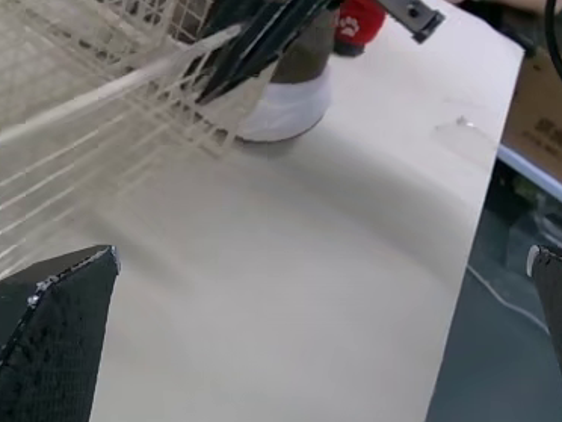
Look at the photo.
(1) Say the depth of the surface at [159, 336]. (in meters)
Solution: 0.250 m
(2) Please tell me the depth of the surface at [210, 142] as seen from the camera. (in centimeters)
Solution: 34.3 cm
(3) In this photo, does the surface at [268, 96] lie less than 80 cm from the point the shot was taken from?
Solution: yep
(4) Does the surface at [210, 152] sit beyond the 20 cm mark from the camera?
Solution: yep
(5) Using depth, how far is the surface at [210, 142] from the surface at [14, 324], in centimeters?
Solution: 28.2 cm
